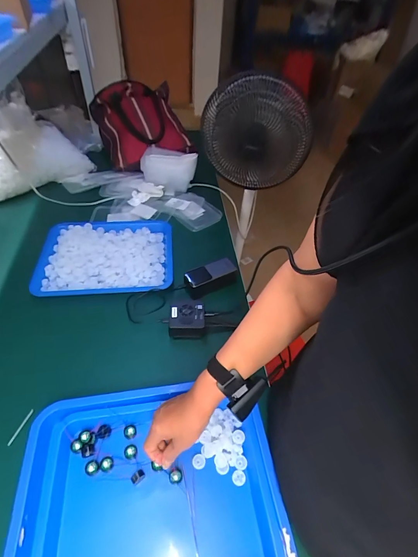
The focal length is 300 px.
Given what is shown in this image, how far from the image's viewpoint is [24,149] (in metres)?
0.794

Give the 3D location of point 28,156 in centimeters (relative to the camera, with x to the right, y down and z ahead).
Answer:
(-48.1, -32.4, 80.0)

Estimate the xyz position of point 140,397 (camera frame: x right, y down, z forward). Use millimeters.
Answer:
(-123, 214, 539)

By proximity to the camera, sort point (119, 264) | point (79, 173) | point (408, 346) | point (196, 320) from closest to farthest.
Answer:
1. point (408, 346)
2. point (196, 320)
3. point (119, 264)
4. point (79, 173)

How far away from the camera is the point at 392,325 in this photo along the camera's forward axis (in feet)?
0.766

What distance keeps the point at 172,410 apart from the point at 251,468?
17.6 cm

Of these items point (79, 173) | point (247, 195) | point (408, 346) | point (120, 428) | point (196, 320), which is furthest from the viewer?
point (247, 195)

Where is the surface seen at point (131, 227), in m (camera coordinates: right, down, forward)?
(-0.214, -0.140, 0.824)

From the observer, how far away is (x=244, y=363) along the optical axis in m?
0.426

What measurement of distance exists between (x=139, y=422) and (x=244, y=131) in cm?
72.7

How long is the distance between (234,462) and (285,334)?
0.245 meters

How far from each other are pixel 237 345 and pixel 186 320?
0.226 m

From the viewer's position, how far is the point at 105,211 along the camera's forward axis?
2.979 ft

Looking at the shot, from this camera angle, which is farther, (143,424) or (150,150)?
(150,150)

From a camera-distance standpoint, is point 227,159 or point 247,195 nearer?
point 227,159

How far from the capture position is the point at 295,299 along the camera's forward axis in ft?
1.322

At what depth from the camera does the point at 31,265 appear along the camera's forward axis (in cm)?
78.7

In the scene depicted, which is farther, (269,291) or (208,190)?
(208,190)

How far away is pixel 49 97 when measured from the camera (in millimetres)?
844

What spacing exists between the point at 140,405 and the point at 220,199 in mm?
734

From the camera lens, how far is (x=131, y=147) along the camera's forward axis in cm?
97.4

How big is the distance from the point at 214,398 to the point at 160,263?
0.430m

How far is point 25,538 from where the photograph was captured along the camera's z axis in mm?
409
